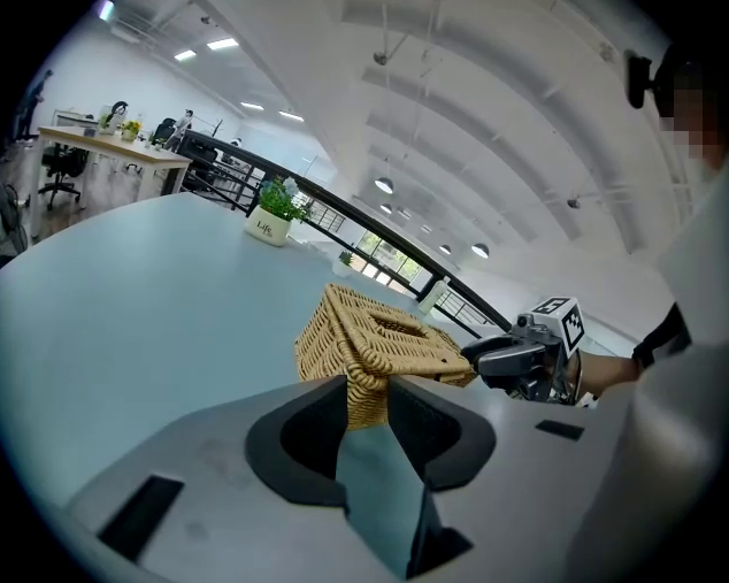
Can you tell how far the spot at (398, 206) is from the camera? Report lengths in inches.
228.9 inches
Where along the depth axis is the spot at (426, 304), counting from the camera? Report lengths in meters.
0.843 meters
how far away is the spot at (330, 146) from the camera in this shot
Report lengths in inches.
141.5 inches
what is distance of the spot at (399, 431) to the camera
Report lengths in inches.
3.2 inches
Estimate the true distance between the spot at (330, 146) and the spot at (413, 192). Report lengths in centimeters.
313.6 centimeters
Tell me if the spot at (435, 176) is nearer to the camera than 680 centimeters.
yes
